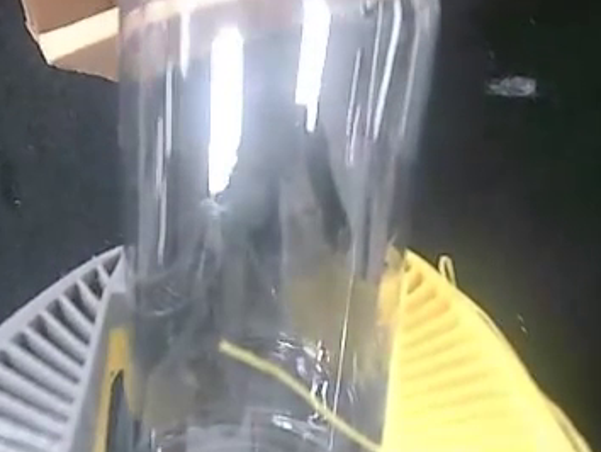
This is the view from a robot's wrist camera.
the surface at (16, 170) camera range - 0.257 m
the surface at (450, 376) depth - 0.103 m
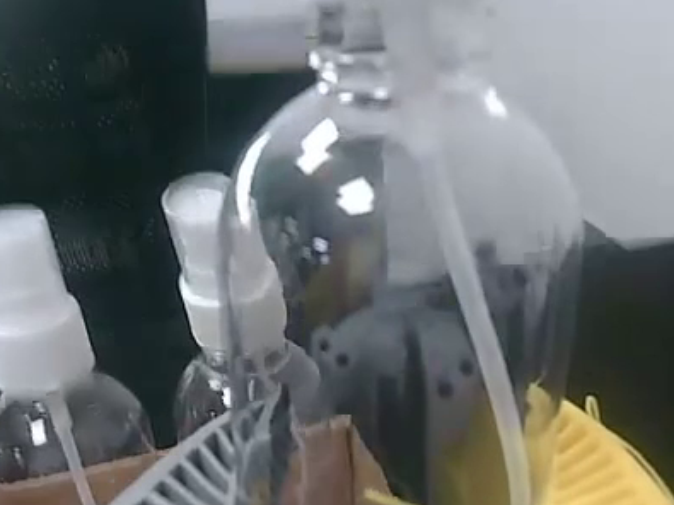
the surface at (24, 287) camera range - 0.180 m
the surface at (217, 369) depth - 0.208 m
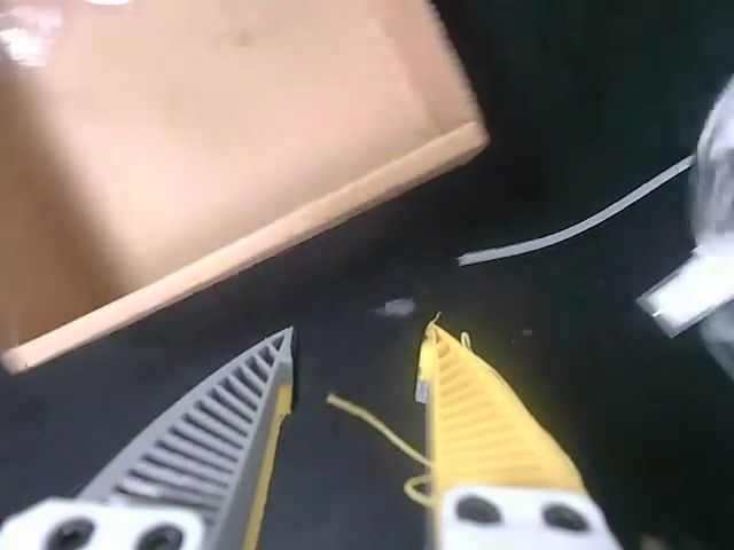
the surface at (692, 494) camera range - 0.196 m
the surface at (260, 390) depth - 0.106 m
